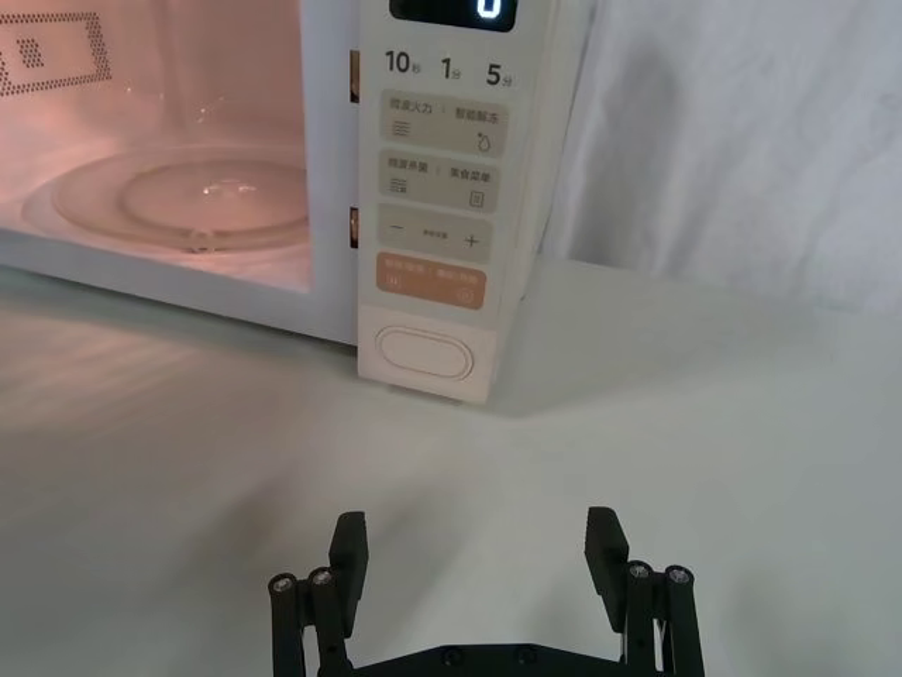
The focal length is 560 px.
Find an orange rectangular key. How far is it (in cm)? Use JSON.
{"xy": [430, 279], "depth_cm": 29.4}
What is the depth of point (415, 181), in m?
0.267
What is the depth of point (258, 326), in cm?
39.6
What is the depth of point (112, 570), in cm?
23.9
